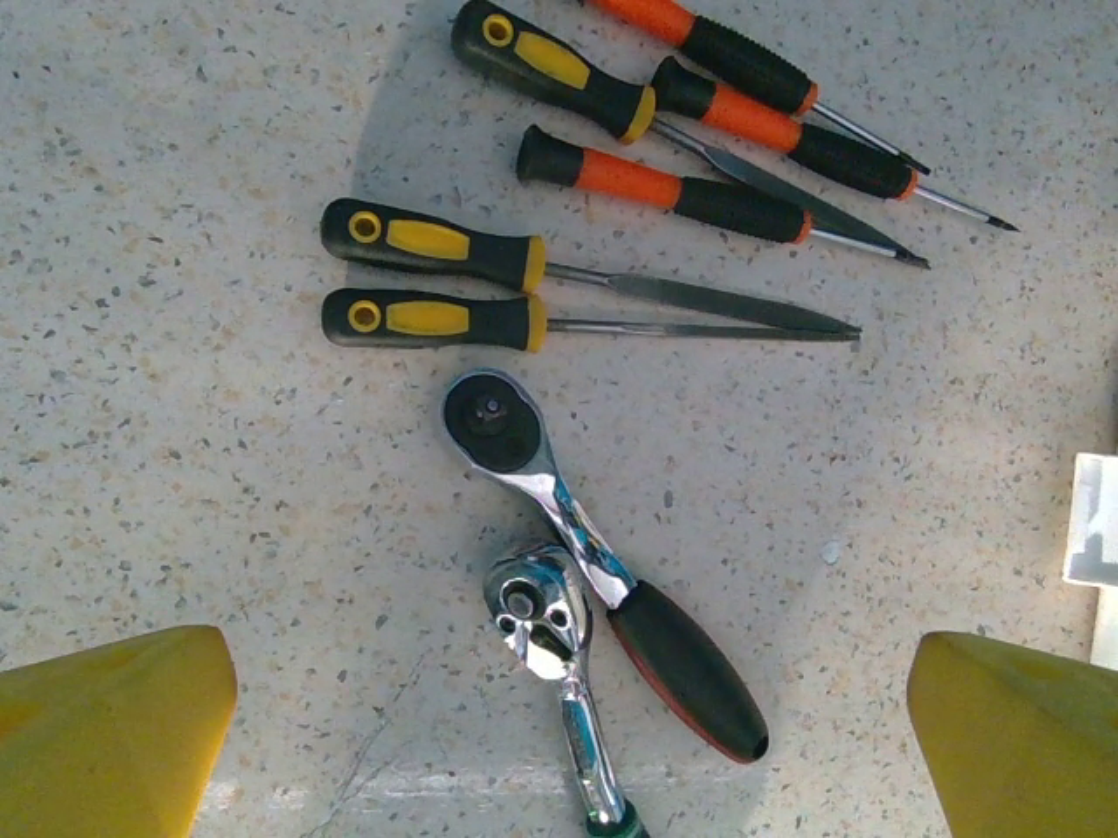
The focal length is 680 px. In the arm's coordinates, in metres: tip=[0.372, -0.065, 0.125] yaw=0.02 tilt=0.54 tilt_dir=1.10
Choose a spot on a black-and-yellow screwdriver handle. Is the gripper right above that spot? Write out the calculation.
Black-and-yellow screwdriver handle: at (495, 42)
Where the gripper would land: (466, 531)
Error right in the picture ≈ 0.005 m
Error up in the picture ≈ 0.136 m
Picture right, in the arm's axes = (cos(yaw), sin(yaw)) = (cos(0.02), sin(0.02)) = (1.000, 0.020)
Picture up, in the arm's axes = (-sin(yaw), cos(yaw)) = (-0.020, 1.000)
Move = error right × picture right + error up × picture up = 0.005 × (1.000, 0.020) + 0.136 × (-0.020, 1.000) = (0.002, 0.136) m
Target = tip + move = (0.372, -0.065) + (0.002, 0.136) = (0.374, 0.071) m
Distance to move = √(0.002² + 0.136²) = 0.136 m
Lined up (within 0.02 m)? 0.136 ≥ 0.02, so no
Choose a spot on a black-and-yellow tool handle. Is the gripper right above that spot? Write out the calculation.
Black-and-yellow tool handle: at (393, 318)
Where the gripper would land: (466, 531)
Error right in the picture ≈ -0.022 m
Error up in the picture ≈ 0.060 m
Picture right, in the arm's axes = (cos(yaw), sin(yaw)) = (cos(0.02), sin(0.02)) = (1.000, 0.020)
Picture up, in the arm's axes = (-sin(yaw), cos(yaw)) = (-0.020, 1.000)
Move = error right × picture right + error up × picture up = -0.022 × (1.000, 0.020) + 0.060 × (-0.020, 1.000) = (-0.023, 0.060) m
Target = tip + move = (0.372, -0.065) + (-0.023, 0.060) = (0.349, -0.005) m
Distance to move = √((-0.023)² + 0.060²) = 0.064 m
Lined up (within 0.02 m)? 0.064 ≥ 0.02, so no
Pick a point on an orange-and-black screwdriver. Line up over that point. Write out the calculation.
Orange-and-black screwdriver: at (711, 44)
Where the gripper would land: (466, 531)
Error right in the picture ≈ 0.071 m
Error up in the picture ≈ 0.148 m
Picture right, in the arm's axes = (cos(yaw), sin(yaw)) = (cos(0.02), sin(0.02)) = (1.000, 0.020)
Picture up, in the arm's axes = (-sin(yaw), cos(yaw)) = (-0.020, 1.000)
Move = error right × picture right + error up × picture up = 0.071 × (1.000, 0.020) + 0.148 × (-0.020, 1.000) = (0.068, 0.149) m
Target = tip + move = (0.372, -0.065) + (0.068, 0.149) = (0.440, 0.084) m
Distance to move = √(0.068² + 0.149²) = 0.164 m
Lined up to begin with (within 0.02 m)? 0.164 ≥ 0.02, so no
